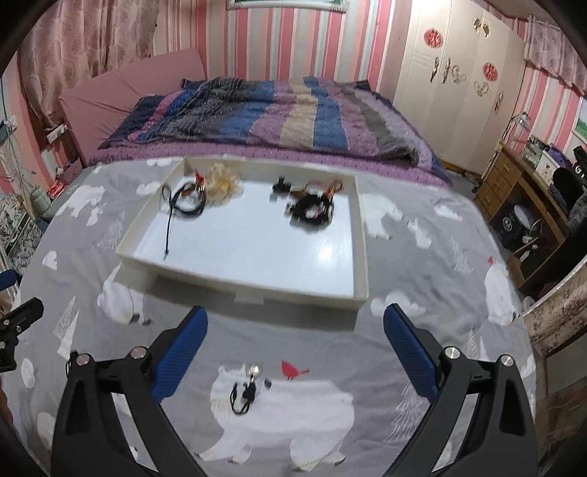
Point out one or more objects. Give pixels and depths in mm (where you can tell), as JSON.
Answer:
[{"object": "silver bead", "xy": [254, 370], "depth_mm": 205}, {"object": "wooden desk", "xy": [521, 198]}, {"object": "striped quilt", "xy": [272, 117], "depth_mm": 1143}, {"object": "shallow white tray", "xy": [235, 284], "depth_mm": 235}]

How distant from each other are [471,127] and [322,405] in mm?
2884

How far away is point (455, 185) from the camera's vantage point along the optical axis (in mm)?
1982

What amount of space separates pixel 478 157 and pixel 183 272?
10.299 feet

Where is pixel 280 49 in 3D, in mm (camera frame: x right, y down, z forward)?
(-155, -2213, 1908)

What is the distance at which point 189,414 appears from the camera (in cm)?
16.3

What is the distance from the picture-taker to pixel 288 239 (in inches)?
12.55

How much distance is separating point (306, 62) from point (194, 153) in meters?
2.057

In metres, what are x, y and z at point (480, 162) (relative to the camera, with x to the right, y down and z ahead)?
(2.336, -0.989, 1.988)

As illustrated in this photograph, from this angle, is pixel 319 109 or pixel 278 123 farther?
pixel 319 109

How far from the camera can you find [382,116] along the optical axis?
1339 mm

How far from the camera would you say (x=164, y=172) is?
402 millimetres

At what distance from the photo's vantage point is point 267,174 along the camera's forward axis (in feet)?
1.278

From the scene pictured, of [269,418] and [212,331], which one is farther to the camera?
[212,331]

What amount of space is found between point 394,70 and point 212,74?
84.98 inches

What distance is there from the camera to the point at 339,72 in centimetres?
207.1

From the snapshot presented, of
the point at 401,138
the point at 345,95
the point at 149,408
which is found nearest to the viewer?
the point at 149,408

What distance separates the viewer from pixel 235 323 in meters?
0.236
